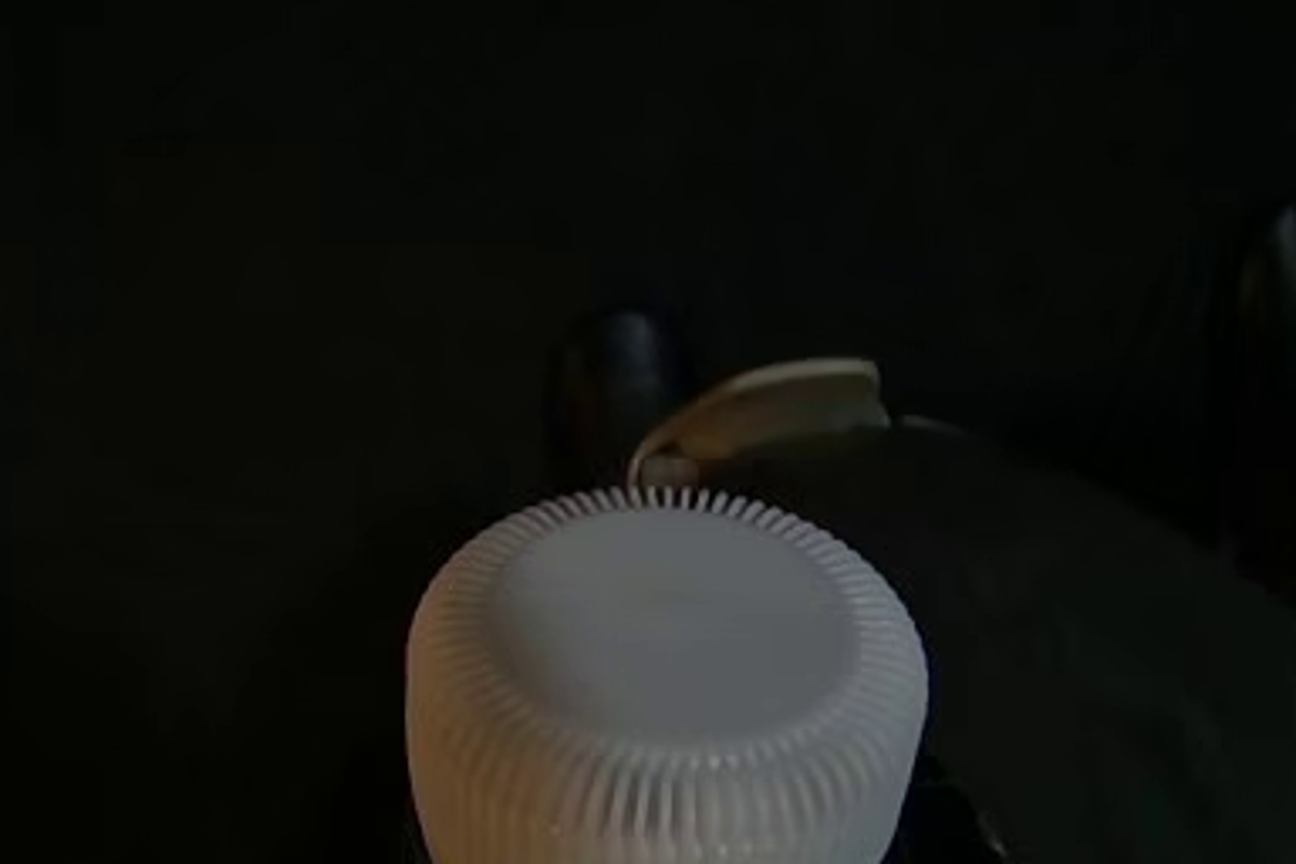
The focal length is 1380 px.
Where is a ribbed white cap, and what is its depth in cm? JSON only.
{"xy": [666, 686], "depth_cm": 7.3}
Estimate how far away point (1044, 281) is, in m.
0.596
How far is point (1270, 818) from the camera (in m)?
0.125
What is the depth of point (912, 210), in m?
0.585
